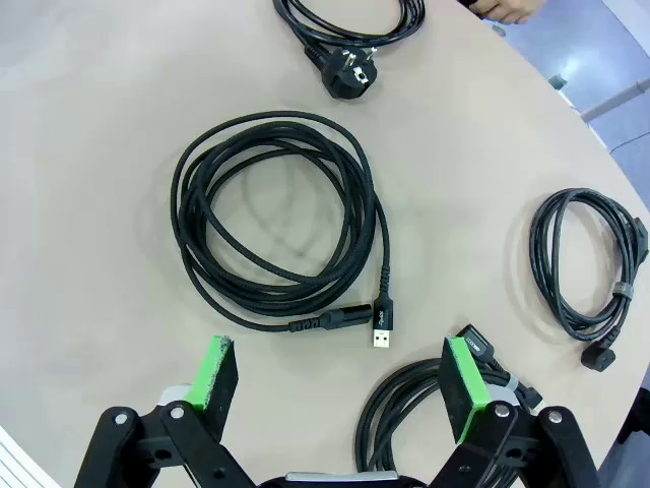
- Is the surface at (211, 386) located more distant from the camera compared to the surface at (160, 278)?
Options: No | Yes
- No
- Which one is more distant from the lens: the surface at (414, 167) or the surface at (245, 384)?
Options: the surface at (245, 384) | the surface at (414, 167)
- the surface at (414, 167)
- Give the depth of the surface at (621, 139) relative to the camera.
Options: 41.1 inches | 29.3 inches | 57.8 inches | 20.8 inches
- 57.8 inches
- What depth does the camera see the surface at (276, 320) at?
Options: 3.2 inches | 4.6 inches | 6.7 inches | 9.7 inches
- 9.7 inches
- Estimate the distance between the camera and the surface at (58, 385).
Options: 8.4 inches | 1.1 inches | 2.2 inches | 4.3 inches
- 8.4 inches
- how far between the surface at (58, 385) and the surface at (276, 320)
Options: 3.6 inches | 7.1 inches
- 7.1 inches
